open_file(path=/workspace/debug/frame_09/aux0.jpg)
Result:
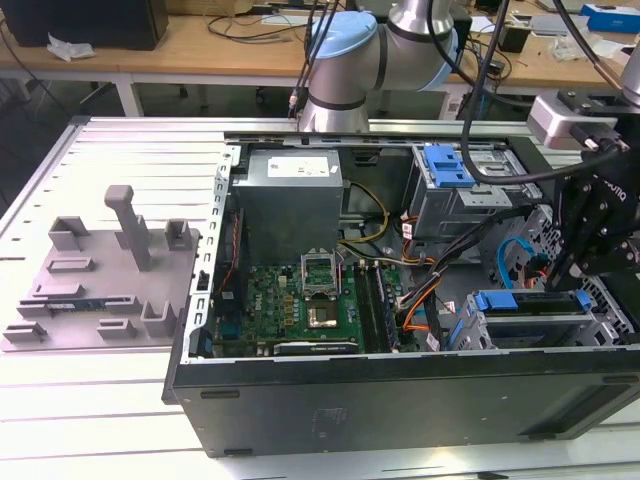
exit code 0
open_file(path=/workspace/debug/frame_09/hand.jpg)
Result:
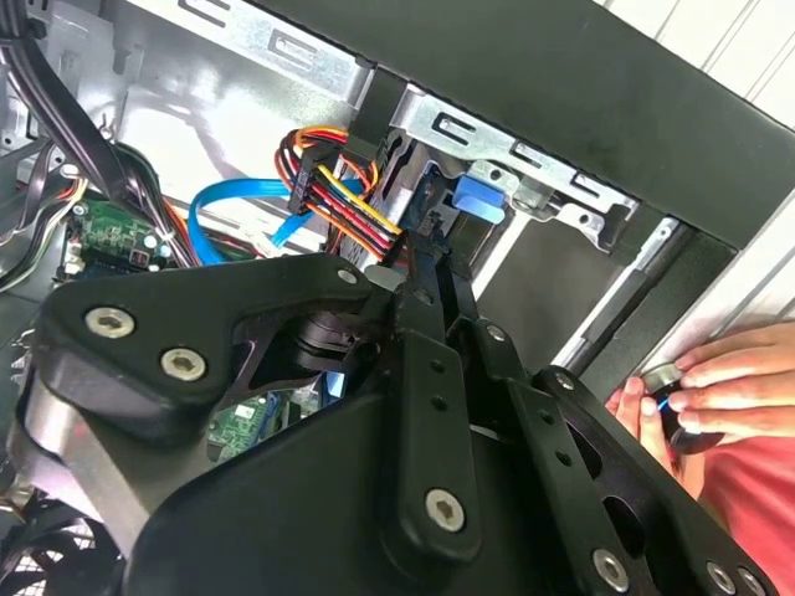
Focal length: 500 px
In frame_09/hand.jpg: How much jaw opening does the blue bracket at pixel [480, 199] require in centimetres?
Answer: From the image, the width of the blue bracket at pixel [480, 199] is estimated at 1.1 cm.
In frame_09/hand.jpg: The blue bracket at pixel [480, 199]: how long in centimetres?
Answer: The real-world length of the blue bracket at pixel [480, 199] comes to approximately 1.7 cm.
